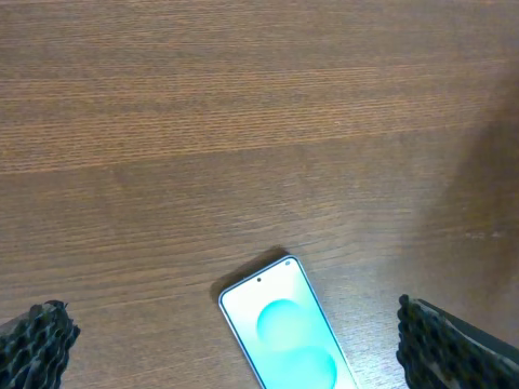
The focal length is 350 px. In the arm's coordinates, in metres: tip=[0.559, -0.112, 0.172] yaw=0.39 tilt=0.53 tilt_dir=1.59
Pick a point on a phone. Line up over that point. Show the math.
Phone: pixel (270, 304)
Going straight down, the gripper lands at: (188, 247)
Error right in the image ≈ 0.063 m
Error up in the image ≈ -0.043 m
Image right, in the arm's axes = (cos(yaw), sin(yaw)) = (cos(0.39), sin(0.39)) = (0.925, 0.380)
Image up, in the arm's axes = (-sin(yaw), cos(yaw)) = (-0.380, 0.925)
Move = error right × image right + error up × image up = 0.063 × (0.925, 0.380) + (-0.043) × (-0.380, 0.925) = (0.075, -0.016) m
New position = tip + move = (0.559, -0.112) + (0.075, -0.016) = (0.634, -0.128) m
Length of the move = √(0.075² + (-0.016)²) = 0.077 m
Lined up already (within 0.02 m)? 0.077 ≥ 0.02, so no
